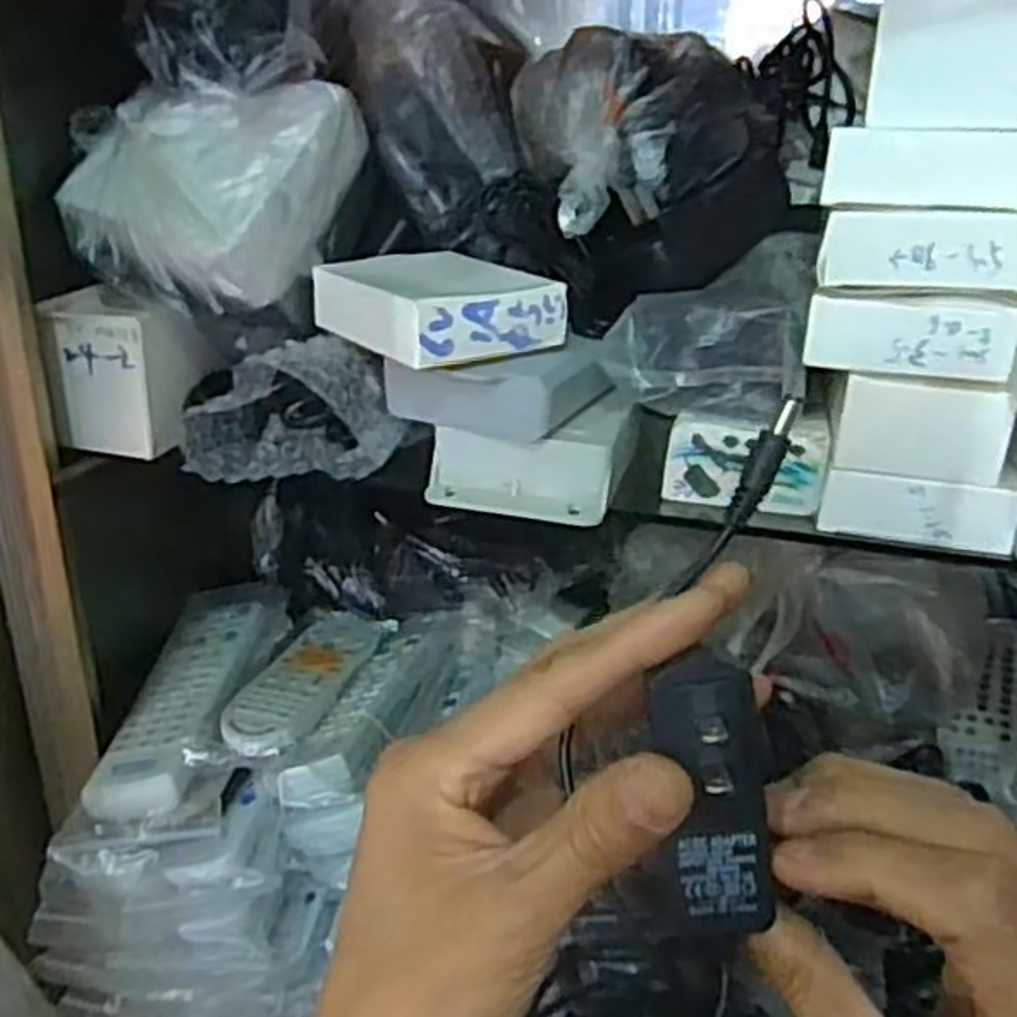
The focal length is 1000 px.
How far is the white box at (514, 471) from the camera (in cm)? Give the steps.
Opposite edges: (432, 458), (632, 458)
Real size ≈ 9.3 cm
Apparent size = 632 - 432 = 200 px
Depth = focal length × real size / apparent size = 1000 × 9.3 / 200 = 46.5 cm
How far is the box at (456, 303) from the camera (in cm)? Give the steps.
Opposite edges: (313, 316), (568, 305)
Real size ≈ 11.7 cm
Apparent size = √((568 - 313)² + (316 - 305)²) = 255 px
Depth = focal length × real size / apparent size = 1000 × 11.7 / 255 = 45.9 cm
